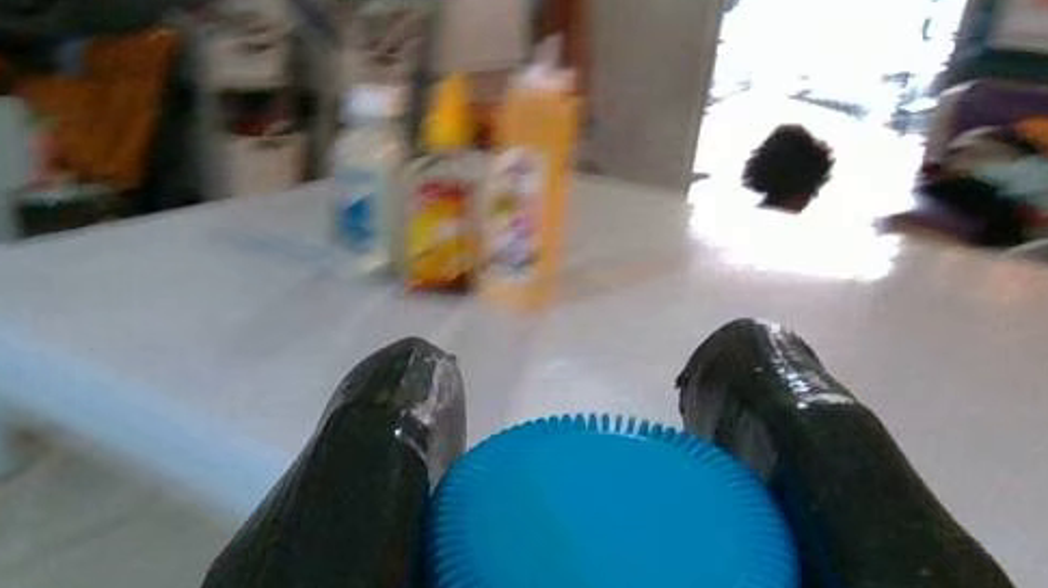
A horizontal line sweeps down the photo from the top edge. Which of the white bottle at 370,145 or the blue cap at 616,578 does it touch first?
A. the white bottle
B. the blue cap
A

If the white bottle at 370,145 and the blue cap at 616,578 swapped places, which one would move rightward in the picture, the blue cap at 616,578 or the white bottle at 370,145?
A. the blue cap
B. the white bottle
B

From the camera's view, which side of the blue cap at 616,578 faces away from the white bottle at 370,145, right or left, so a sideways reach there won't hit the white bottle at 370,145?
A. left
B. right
B

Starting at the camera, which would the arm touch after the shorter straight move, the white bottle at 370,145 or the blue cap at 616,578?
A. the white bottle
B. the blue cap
B

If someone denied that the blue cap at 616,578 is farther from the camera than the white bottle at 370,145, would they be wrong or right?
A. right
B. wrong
A

